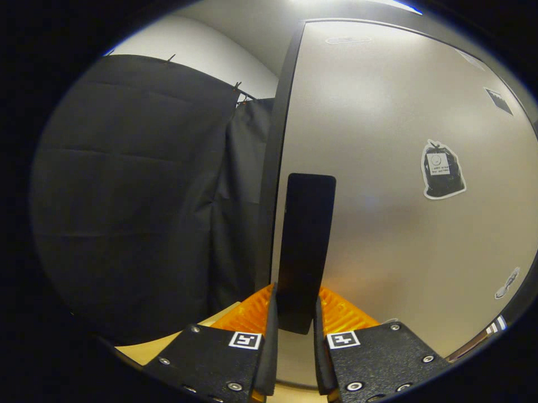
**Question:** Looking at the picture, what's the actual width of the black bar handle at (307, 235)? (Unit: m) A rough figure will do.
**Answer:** 0.03

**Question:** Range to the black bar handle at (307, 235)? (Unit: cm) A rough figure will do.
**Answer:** 12

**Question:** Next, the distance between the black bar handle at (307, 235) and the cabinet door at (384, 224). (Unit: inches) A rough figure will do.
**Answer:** 3

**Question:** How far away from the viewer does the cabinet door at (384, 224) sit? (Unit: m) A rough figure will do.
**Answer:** 0.14

